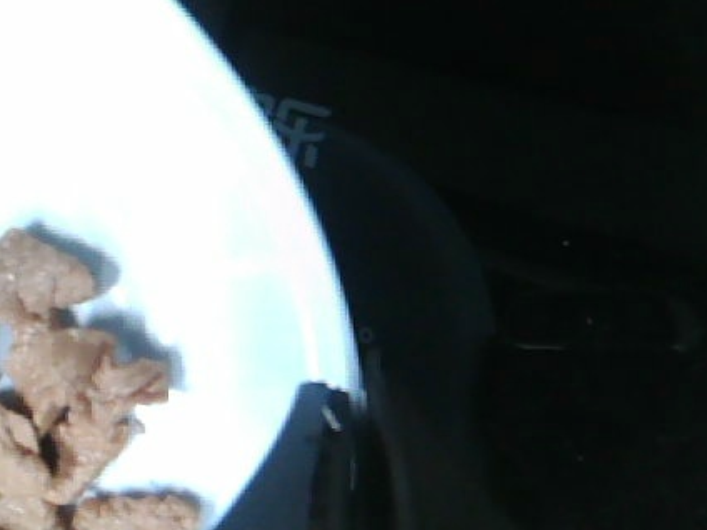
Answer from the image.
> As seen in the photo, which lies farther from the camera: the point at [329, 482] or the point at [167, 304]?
The point at [167, 304].
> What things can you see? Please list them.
I can see a pale round dish, some light brown food chunks, and a dark glossy surface with pale markings.
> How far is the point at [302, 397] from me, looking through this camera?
About 10.6 centimeters.
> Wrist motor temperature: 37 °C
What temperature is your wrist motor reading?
My wrist motor is reading 37 °C.
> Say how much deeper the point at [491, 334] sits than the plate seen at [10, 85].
About 4.4 centimeters.
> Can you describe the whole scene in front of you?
A pale, brightly lit round dish fills the left side of my view, with several light brown, meat-like chunks on it. The dish is over a dark, glossy surface with a few faint pale markings. Most of the right side is nearly black, with only a few specks and faint reflections.
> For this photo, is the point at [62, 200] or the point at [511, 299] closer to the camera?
The point at [62, 200].
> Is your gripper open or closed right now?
I can't tell from this view, because my gripper isn't clearly visible.
